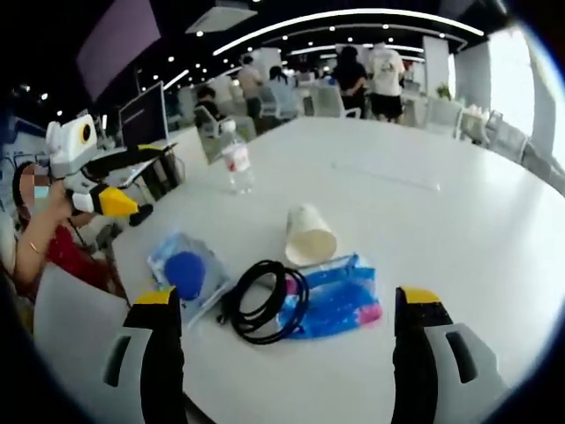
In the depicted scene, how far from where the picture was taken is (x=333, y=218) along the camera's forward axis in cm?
33.2

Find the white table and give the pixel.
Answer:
(460, 230)

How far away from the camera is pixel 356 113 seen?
2.026m

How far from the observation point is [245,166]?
1.360ft

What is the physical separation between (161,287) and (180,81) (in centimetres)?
547.7

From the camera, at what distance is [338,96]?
5.967 ft

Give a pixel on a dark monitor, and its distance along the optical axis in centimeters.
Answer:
(141,111), 49.0 centimeters

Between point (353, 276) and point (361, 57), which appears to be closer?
point (353, 276)

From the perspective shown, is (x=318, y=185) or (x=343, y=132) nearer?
(x=318, y=185)

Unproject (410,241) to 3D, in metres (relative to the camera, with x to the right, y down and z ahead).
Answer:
(0.205, 0.055, 0.255)

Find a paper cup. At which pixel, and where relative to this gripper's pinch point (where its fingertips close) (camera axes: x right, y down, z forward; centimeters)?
(308, 237), offset (1.7, -1.8, 11.0)

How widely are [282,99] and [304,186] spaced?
2.627 m

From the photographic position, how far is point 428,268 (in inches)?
8.21

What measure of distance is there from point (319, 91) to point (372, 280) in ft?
8.451

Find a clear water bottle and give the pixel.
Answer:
(237, 159)

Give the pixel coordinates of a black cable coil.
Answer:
(264, 300)

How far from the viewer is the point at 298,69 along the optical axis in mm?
2696

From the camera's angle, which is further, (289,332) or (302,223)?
(302,223)

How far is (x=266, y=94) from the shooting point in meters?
2.459

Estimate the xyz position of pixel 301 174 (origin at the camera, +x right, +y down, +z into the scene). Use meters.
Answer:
(0.039, -0.088, 0.480)

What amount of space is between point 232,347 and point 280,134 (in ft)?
2.678

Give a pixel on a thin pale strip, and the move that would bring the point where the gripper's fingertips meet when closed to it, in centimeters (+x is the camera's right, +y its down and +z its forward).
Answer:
(383,177), offset (22.7, -13.0, 28.4)

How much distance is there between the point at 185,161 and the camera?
176.8 cm
